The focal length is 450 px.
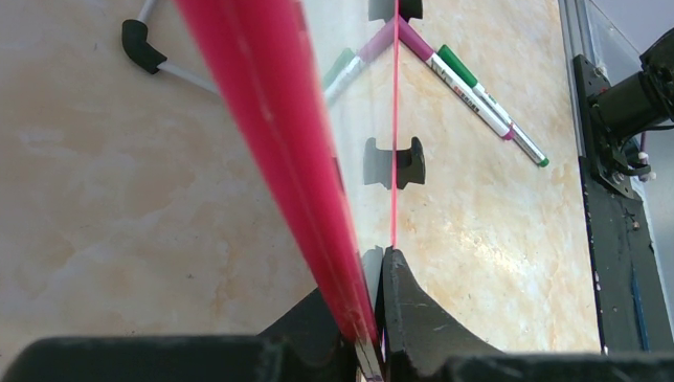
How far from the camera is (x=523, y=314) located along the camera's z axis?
305 mm

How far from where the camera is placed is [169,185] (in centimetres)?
20.4

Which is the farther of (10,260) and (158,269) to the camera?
(158,269)

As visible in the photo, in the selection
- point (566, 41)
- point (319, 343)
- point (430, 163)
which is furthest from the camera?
point (566, 41)

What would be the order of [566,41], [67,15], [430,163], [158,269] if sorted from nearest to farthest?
[158,269], [67,15], [430,163], [566,41]

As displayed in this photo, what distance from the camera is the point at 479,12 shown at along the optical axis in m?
0.455

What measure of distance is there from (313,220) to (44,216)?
0.158 m

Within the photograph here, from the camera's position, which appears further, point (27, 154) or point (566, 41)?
point (566, 41)

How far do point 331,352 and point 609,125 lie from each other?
20.79 inches

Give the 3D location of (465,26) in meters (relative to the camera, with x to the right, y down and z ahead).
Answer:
(0.123, -0.156, 0.424)

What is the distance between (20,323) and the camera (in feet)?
0.515

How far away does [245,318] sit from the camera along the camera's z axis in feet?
0.650

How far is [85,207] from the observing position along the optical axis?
0.182 metres

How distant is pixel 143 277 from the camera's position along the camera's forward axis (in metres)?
0.183

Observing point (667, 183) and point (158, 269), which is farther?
point (667, 183)

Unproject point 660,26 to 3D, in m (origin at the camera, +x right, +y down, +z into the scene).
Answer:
(0.547, -0.278, 0.721)

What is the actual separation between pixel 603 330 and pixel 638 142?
1.001 feet

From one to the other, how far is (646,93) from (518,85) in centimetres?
14.4

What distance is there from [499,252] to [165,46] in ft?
0.814

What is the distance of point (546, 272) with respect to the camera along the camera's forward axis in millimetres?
341

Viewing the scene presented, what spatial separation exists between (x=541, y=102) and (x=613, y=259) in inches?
6.79

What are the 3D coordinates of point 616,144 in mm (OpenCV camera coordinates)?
(318, -53, 489)

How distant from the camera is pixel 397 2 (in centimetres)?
34.2
